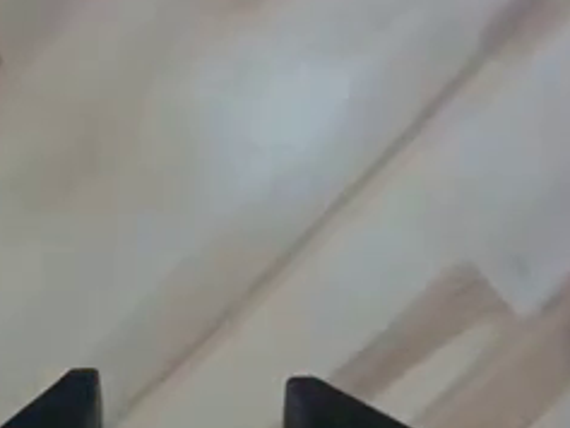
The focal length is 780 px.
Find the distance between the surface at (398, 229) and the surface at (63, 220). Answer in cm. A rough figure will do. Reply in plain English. My estimate is 14 cm.
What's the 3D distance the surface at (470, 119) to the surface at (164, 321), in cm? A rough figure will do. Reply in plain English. Roughly 16 cm in a straight line.
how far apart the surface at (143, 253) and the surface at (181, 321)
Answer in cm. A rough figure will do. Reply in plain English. It's about 4 cm.
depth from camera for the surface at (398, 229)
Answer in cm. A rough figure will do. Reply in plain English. Its depth is about 35 cm.
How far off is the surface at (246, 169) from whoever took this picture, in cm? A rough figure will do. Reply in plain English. Estimated at 33 cm.
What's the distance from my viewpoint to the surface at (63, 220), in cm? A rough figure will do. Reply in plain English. I'd estimate 32 cm.
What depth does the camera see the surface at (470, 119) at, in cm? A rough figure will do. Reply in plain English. 35 cm from the camera.
